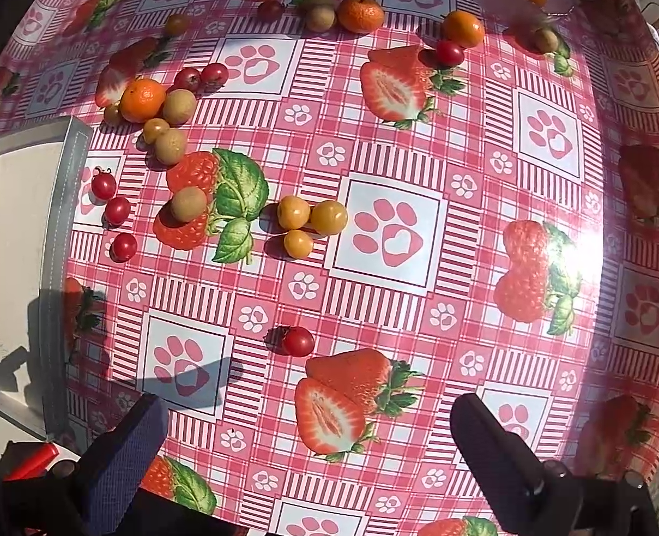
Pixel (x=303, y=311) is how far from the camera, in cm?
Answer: approx. 26.7 cm
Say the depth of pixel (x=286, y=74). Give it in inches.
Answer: approx. 10.9 in
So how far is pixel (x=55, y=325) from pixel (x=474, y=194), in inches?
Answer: approx. 16.9 in
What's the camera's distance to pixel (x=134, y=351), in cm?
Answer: approx. 26.8 cm
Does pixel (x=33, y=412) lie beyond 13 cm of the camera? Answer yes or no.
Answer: yes
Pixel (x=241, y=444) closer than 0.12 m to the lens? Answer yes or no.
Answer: no
